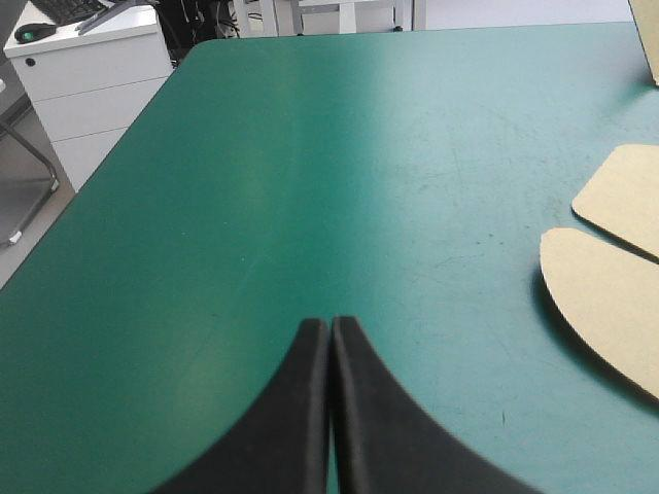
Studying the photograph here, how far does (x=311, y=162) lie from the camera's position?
477 millimetres

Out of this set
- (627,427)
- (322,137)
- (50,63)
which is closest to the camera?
(627,427)

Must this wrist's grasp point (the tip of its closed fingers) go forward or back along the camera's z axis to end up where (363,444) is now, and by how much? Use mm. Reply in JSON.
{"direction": "back", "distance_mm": 51}

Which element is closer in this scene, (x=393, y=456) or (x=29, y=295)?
(x=393, y=456)

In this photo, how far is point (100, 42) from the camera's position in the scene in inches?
51.90

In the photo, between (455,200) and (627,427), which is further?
(455,200)

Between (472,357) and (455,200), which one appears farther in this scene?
(455,200)

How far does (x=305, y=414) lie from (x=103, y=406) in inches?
10.58

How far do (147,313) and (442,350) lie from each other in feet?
0.65

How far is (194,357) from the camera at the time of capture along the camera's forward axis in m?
0.32

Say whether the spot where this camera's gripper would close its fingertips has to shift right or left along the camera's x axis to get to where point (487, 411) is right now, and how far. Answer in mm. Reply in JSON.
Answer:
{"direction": "right", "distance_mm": 86}

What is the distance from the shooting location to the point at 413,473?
2.40 inches

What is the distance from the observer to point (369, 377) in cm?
8.8

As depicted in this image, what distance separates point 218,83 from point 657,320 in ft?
1.66

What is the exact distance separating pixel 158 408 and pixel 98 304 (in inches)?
4.11

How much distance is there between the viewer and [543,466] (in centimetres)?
25.4

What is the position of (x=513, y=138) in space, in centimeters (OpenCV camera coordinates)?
(17.5, -7.8, 47.9)

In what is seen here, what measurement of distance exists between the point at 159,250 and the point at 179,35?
6.055 feet

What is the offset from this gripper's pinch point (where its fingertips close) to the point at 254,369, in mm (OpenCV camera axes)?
(-44, 59, 190)

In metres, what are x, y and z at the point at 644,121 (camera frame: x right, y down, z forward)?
(0.297, -0.093, 0.481)

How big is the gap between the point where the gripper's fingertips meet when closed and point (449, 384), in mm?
196

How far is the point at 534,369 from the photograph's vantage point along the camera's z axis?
295 mm

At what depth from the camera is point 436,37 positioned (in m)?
0.67

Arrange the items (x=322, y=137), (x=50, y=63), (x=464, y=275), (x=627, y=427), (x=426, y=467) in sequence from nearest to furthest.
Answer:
1. (x=426, y=467)
2. (x=627, y=427)
3. (x=464, y=275)
4. (x=322, y=137)
5. (x=50, y=63)

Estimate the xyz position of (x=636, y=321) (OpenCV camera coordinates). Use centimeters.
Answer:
(19.0, 6.1, 31.5)

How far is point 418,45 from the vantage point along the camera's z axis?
66.0 centimetres

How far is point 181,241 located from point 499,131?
31.1 cm
